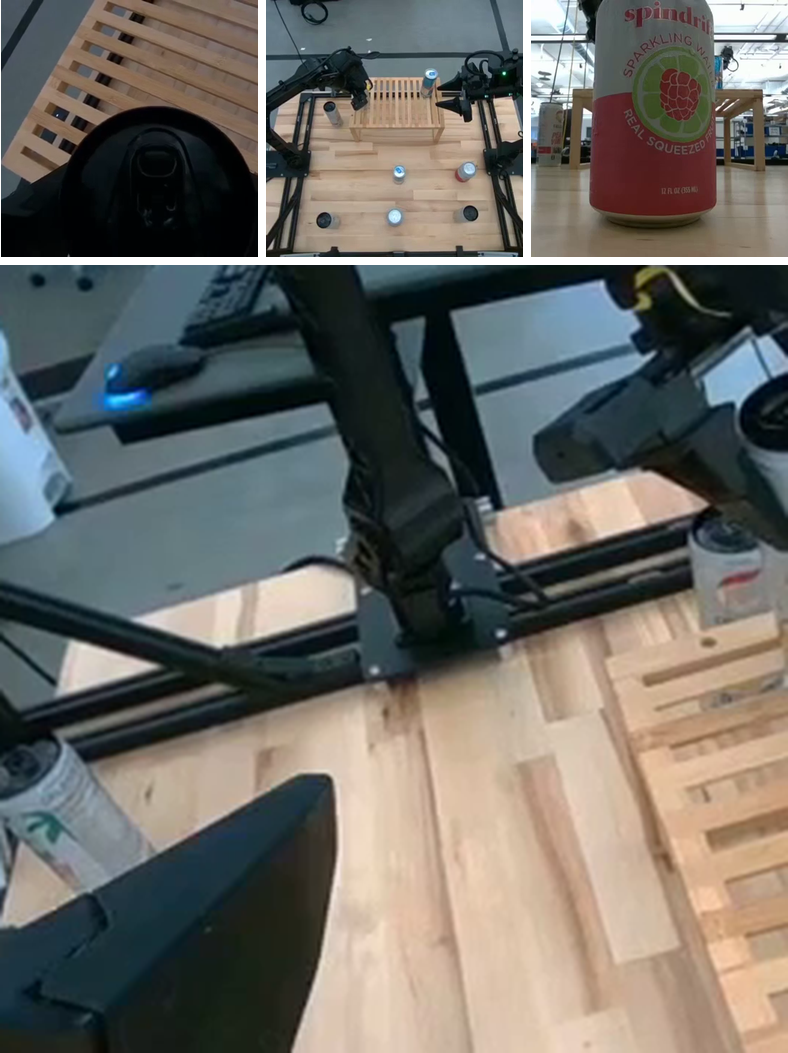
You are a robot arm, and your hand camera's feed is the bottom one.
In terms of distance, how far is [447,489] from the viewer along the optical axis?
0.707 metres

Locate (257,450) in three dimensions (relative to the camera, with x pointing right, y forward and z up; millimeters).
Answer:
(-401, 2971, 631)

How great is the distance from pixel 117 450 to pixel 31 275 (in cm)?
208.2

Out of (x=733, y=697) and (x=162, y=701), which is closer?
(x=733, y=697)

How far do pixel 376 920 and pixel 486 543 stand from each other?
341 mm

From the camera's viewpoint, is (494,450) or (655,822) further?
(494,450)

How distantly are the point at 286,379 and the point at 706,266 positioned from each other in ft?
2.865

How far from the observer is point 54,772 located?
0.615m

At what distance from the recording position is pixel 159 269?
1.478 m

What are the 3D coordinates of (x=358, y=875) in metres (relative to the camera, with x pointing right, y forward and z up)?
(-0.022, 0.675, -0.150)

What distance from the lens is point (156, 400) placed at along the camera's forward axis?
1.191 m

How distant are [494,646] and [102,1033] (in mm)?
719

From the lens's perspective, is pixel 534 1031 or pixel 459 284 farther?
pixel 459 284

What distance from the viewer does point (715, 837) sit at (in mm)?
419

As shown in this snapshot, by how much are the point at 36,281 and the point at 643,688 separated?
16.208 ft

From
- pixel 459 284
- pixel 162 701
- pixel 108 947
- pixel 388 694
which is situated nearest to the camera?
pixel 108 947

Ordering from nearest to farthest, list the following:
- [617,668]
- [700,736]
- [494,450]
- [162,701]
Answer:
[700,736] → [617,668] → [162,701] → [494,450]

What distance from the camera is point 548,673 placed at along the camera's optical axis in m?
0.757

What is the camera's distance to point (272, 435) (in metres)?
3.013

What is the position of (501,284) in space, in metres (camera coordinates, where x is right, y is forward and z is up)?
(0.118, 1.028, 0.408)

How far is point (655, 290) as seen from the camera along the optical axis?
34.6 cm

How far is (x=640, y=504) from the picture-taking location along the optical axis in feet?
2.860

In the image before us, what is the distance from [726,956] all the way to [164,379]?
1035 mm
